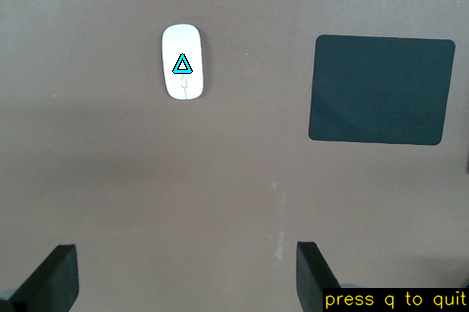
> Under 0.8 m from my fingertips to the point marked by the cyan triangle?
Yes.
